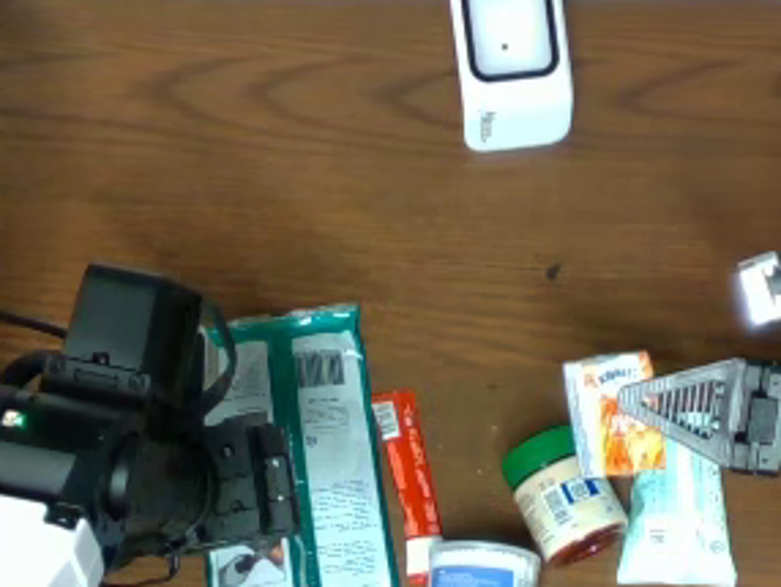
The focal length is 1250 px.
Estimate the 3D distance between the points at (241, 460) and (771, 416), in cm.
31.5
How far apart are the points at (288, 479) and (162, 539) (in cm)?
8.1
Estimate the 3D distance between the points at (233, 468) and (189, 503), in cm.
4.7
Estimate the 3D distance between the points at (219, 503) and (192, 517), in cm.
2.9
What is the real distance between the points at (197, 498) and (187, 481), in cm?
1.8
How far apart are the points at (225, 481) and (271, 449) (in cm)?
3.8
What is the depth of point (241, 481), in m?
0.684
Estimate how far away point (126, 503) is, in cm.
52.5
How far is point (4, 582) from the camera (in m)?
0.475
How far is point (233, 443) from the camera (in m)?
0.689
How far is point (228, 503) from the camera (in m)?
0.684
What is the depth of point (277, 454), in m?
0.711
